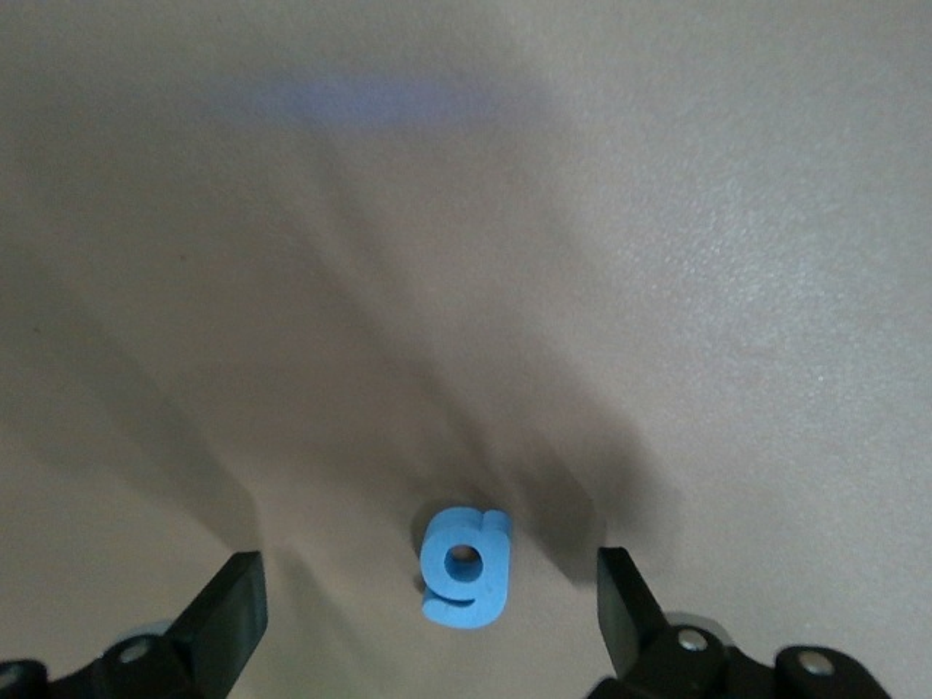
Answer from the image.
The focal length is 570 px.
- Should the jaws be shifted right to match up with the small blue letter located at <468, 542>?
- Yes
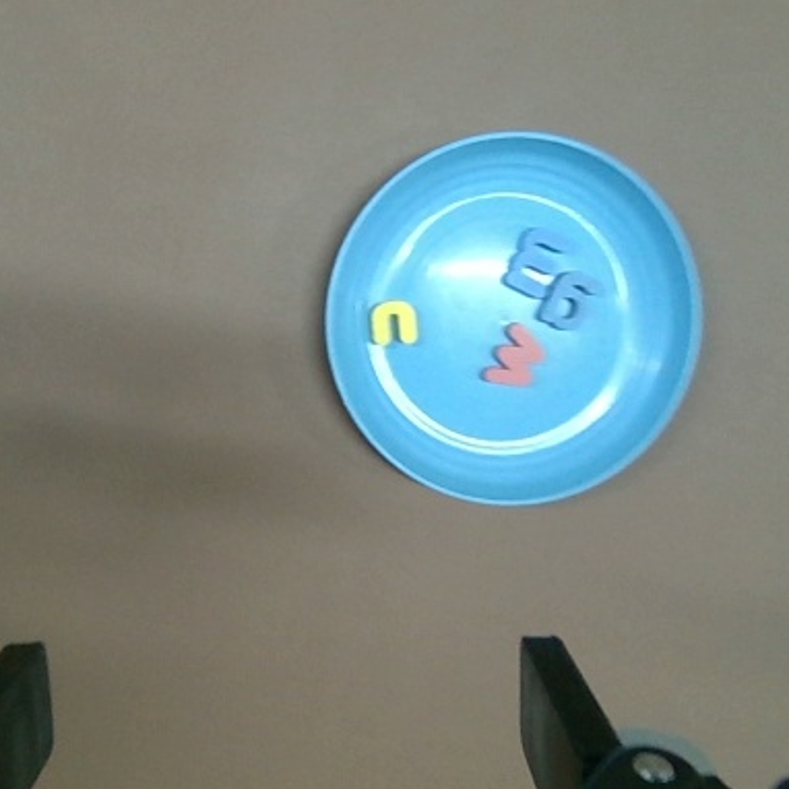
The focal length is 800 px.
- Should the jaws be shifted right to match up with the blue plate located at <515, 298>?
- Yes
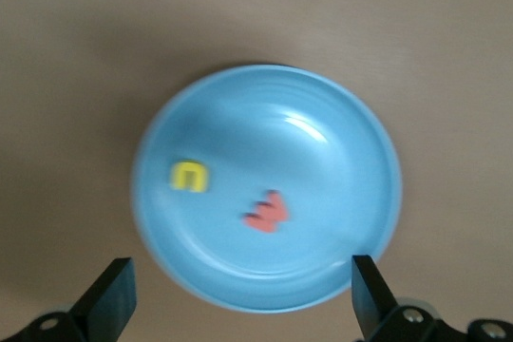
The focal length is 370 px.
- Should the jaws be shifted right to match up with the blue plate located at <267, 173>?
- Yes
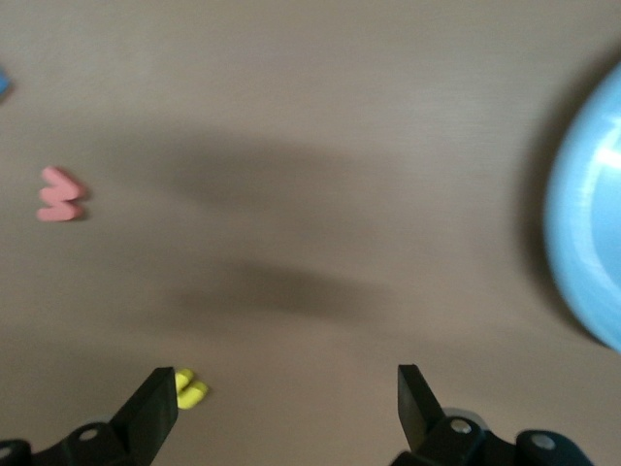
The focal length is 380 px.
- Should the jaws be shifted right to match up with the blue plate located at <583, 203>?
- Yes
